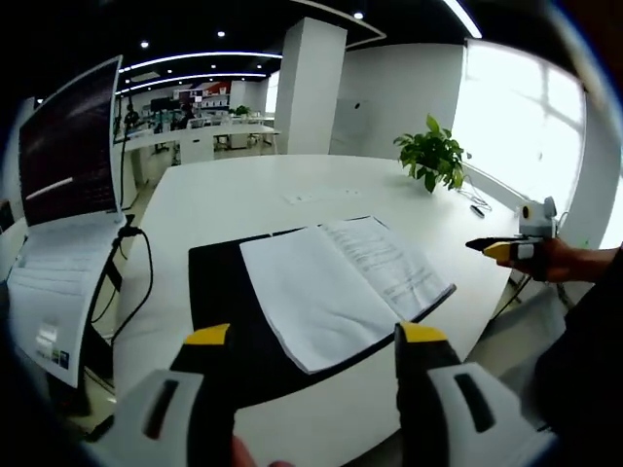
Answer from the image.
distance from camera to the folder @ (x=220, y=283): 0.3 m
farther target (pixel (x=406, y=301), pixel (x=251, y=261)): Pixel (x=251, y=261)
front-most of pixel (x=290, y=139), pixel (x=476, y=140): Pixel (x=476, y=140)
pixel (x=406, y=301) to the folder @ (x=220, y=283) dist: 0.3 m
